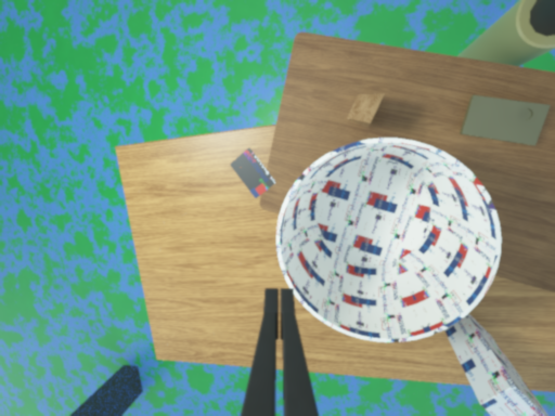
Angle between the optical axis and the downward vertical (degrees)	18°
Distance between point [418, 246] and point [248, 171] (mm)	342 millimetres
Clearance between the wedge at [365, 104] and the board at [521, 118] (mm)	134 millimetres
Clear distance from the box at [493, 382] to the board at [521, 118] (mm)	293 millimetres
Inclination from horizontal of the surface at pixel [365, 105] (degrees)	68°
